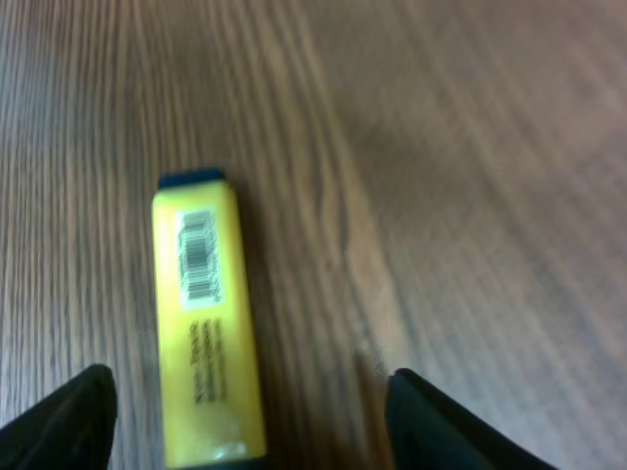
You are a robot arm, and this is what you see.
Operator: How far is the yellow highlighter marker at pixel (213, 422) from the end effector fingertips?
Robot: 0.6 inches
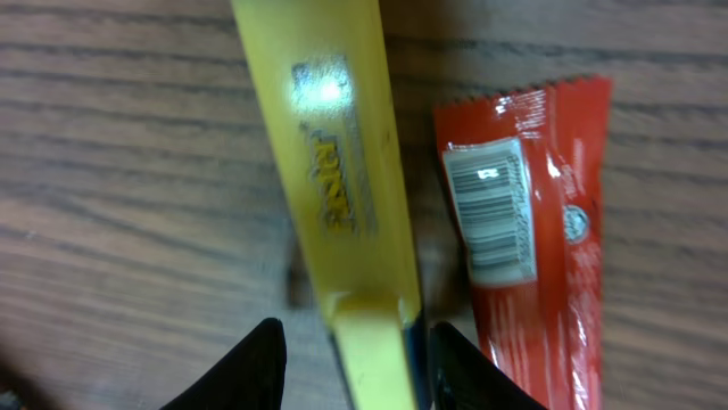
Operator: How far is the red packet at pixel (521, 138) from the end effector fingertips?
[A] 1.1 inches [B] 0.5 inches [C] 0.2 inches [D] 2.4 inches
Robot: [D]
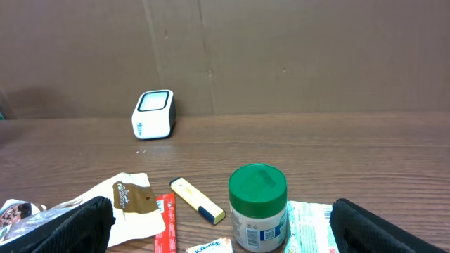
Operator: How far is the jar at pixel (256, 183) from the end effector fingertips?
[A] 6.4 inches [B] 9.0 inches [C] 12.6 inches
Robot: [A]
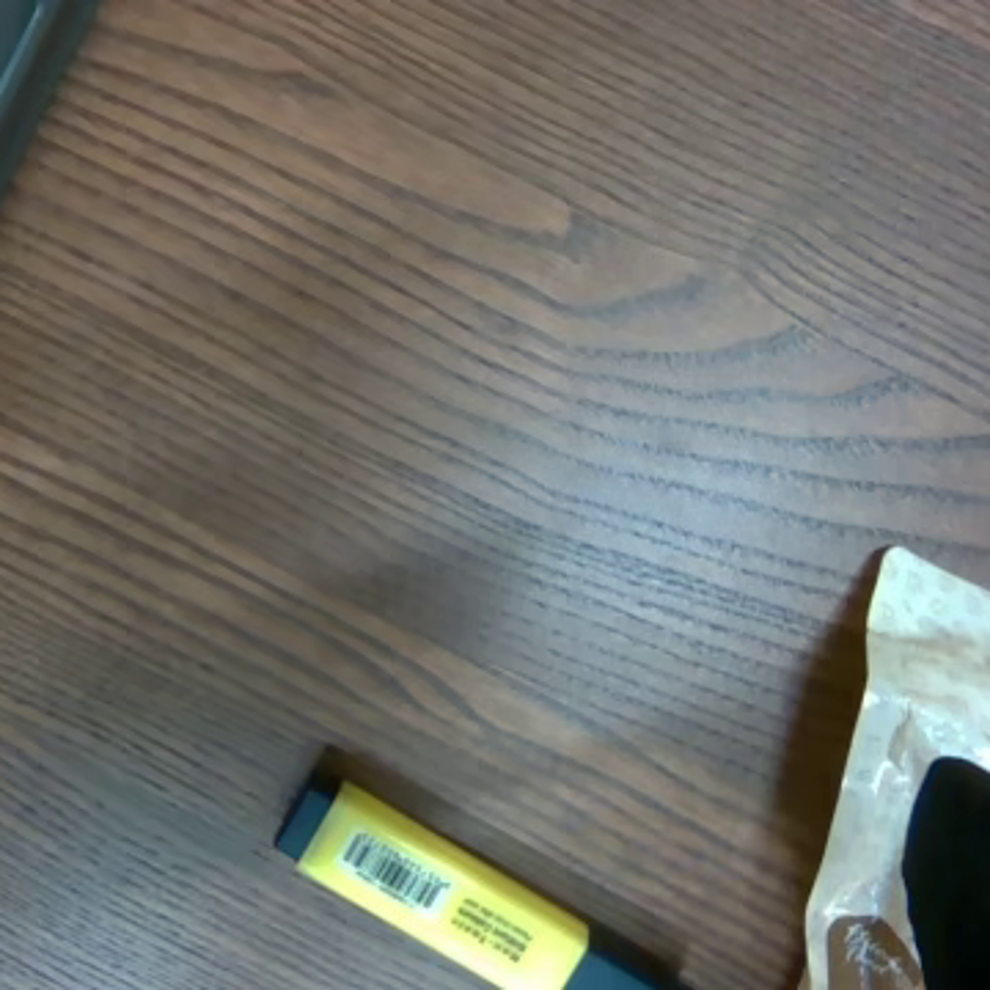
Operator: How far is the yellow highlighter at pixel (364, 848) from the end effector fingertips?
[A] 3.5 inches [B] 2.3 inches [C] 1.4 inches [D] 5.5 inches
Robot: [D]
